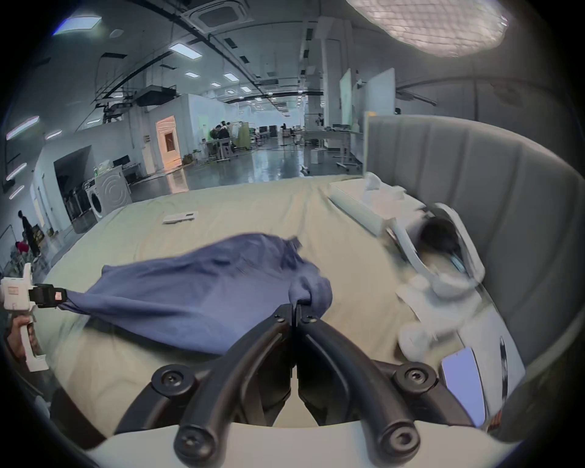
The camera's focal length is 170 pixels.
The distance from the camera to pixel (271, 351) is 0.065 m.
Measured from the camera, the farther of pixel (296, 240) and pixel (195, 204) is pixel (195, 204).
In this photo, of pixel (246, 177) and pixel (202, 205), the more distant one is pixel (246, 177).
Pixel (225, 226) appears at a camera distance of 0.508 m.
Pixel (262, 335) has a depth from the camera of 0.072 m.
